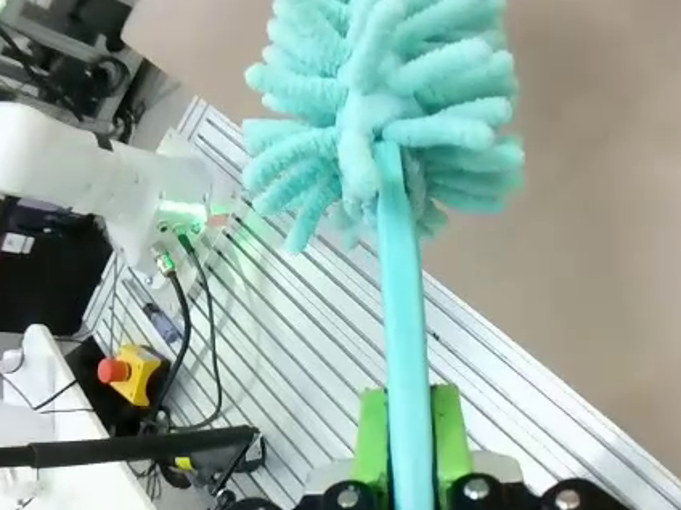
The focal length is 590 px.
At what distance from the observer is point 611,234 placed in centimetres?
41.4

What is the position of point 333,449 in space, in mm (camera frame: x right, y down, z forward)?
(-9, 240, 693)

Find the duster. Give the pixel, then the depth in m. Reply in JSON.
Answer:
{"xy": [378, 60], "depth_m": 0.143}

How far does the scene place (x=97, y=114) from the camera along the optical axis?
2.086 meters

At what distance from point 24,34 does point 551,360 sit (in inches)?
79.80

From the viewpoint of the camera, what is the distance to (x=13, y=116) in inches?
22.65

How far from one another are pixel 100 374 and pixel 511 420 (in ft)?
2.015

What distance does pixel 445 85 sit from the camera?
144 millimetres

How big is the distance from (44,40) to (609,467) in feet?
6.856

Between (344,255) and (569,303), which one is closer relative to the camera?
(569,303)

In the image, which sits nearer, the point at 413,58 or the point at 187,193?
the point at 413,58

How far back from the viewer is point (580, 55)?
44.1cm

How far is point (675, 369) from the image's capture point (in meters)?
0.375

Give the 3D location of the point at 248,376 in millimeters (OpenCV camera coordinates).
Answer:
(-127, 166, 784)

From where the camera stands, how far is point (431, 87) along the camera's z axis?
0.145 m

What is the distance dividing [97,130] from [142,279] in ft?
4.679

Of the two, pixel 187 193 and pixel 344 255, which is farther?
pixel 187 193

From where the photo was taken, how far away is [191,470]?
749 millimetres
